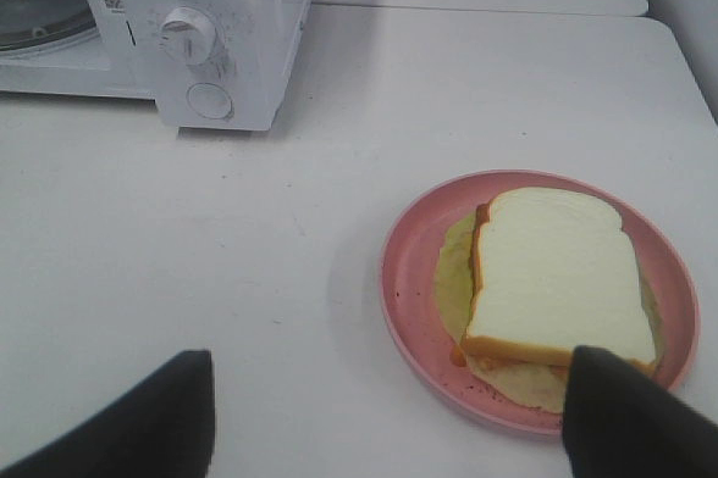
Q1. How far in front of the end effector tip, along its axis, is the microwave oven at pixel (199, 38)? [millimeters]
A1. approx. 365 mm

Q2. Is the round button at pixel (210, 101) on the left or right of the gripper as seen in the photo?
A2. left

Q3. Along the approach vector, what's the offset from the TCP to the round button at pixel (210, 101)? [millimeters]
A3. approx. 410 mm

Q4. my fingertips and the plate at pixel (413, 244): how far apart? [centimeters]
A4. approx. 32.7 cm

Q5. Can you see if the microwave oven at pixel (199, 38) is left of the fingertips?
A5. yes

